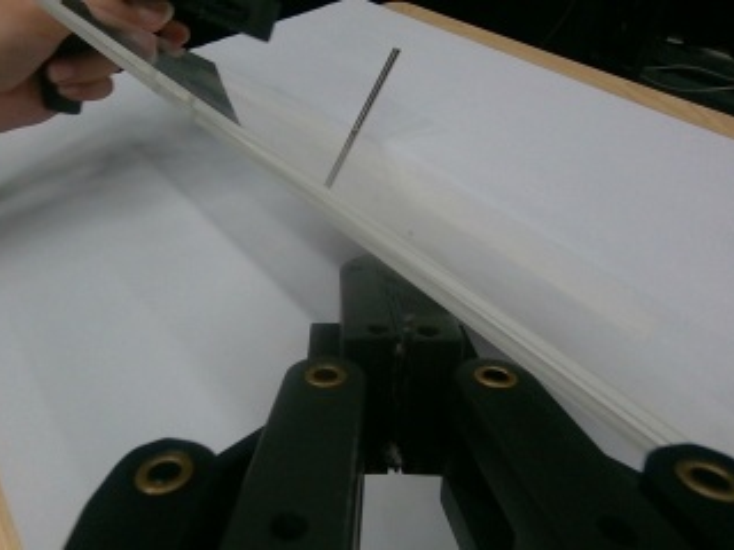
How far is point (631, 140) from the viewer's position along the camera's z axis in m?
0.389

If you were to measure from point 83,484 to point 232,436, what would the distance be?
2.53 inches

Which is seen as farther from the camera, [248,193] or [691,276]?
[248,193]

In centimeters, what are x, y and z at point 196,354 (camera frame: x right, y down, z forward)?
(-8.7, 4.0, 24.8)

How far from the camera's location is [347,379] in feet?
0.240

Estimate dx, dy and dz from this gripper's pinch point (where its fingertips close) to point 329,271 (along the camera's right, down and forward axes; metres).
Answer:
(-0.023, -0.008, 0.176)

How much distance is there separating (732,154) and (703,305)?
0.168 m

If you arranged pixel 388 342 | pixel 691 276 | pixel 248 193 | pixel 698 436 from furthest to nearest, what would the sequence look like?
1. pixel 248 193
2. pixel 691 276
3. pixel 698 436
4. pixel 388 342

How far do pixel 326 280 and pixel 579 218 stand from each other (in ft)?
0.546

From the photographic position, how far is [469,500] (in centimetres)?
7.4

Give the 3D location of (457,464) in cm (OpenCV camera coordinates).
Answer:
(1.4, 2.9, 7.7)

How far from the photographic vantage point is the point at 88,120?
0.401 m

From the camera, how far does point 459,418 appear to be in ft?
0.235

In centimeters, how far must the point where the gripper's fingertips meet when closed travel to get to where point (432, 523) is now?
12.7

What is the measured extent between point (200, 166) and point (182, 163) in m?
0.015

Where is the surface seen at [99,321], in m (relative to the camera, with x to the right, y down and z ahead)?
(-0.145, 0.026, 0.259)

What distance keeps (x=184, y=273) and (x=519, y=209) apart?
0.703 feet

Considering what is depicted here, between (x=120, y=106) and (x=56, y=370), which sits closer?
(x=56, y=370)

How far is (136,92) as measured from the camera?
435mm

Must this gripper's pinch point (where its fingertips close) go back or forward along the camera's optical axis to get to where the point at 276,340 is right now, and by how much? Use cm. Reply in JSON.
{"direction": "forward", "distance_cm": 14.2}

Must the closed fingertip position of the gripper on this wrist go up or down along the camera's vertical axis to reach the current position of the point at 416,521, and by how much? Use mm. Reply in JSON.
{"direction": "down", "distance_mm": 91}

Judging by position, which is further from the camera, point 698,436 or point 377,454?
point 698,436

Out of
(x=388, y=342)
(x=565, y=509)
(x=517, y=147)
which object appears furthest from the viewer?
(x=517, y=147)

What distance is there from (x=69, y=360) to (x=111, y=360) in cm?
2.2

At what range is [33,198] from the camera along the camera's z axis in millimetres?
330

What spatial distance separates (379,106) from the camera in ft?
1.385

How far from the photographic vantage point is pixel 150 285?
27.8 centimetres
